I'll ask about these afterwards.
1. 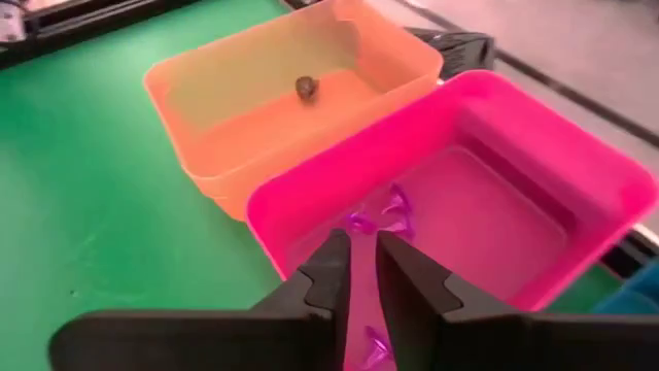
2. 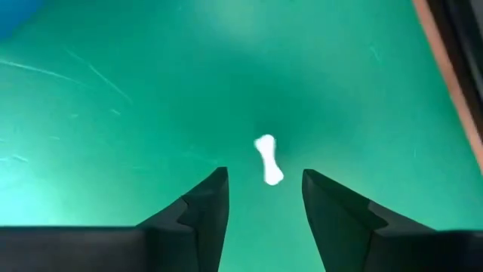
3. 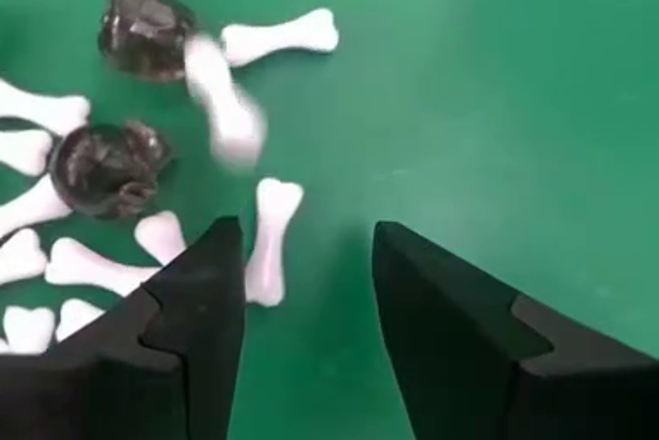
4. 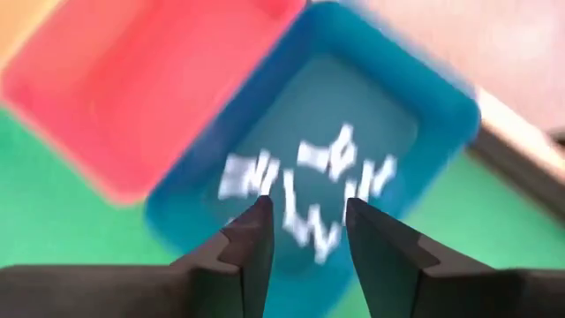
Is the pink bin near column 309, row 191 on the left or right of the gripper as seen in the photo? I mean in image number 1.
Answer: left
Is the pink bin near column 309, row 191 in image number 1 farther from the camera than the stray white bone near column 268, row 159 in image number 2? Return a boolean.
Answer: true
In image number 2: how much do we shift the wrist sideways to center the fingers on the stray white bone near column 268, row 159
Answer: right by 0.003 metres
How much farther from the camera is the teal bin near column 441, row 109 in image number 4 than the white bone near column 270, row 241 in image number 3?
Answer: 0.072 metres
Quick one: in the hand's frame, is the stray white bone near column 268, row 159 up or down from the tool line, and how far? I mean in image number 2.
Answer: up by 0.001 metres
